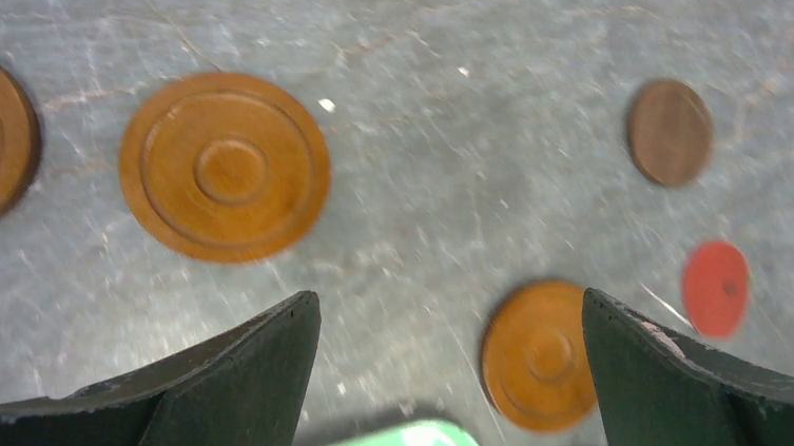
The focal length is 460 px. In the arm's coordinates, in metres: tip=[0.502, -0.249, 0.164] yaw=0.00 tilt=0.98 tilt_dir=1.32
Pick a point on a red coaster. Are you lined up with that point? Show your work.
Red coaster: at (715, 275)
Going straight down, the gripper lands at: (370, 284)
Offset right in the picture ≈ 0.302 m
Offset up in the picture ≈ 0.000 m
Picture right, in the arm's axes = (cos(yaw), sin(yaw)) = (cos(0.00), sin(0.00)) = (1.000, 0.000)
Picture up, in the arm's axes = (-sin(yaw), cos(yaw)) = (0.000, 1.000)
Move = offset right * picture right + offset up * picture up = 0.302 * (1.000, 0.000) + 0.000 * (0.000, 1.000) = (0.302, 0.000) m
Goal = tip + move = (0.502, -0.249) + (0.302, 0.000) = (0.804, -0.249) m
Distance to move = sqrt(0.302^2 + 0.000^2) = 0.302 m
Lined up (within 0.02 m)? 0.302 >= 0.02, so no
